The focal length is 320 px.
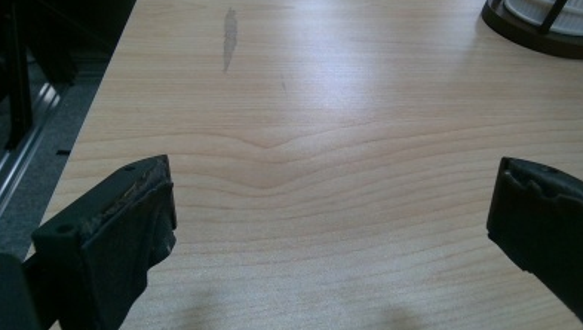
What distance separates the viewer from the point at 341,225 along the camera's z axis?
134 mm

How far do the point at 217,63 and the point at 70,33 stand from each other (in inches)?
49.09

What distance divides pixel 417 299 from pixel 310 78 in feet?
0.458

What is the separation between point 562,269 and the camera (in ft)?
0.225

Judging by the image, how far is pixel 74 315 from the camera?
2.41 inches

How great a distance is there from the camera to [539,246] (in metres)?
0.073

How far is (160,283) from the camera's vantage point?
4.51 inches

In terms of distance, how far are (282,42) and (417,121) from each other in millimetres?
112

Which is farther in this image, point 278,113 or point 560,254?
point 278,113

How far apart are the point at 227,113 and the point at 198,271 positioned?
8.8cm

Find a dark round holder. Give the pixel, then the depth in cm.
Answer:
(548, 39), 23.8 cm

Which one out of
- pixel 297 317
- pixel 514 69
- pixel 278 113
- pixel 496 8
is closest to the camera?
pixel 297 317

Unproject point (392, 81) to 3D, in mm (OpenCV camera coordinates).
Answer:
(65, -54, 206)

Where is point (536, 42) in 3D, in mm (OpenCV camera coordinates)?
(189, -95, 242)

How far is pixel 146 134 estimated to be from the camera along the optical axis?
0.162m

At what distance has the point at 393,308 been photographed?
0.113 meters

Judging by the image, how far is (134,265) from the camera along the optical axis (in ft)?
0.236
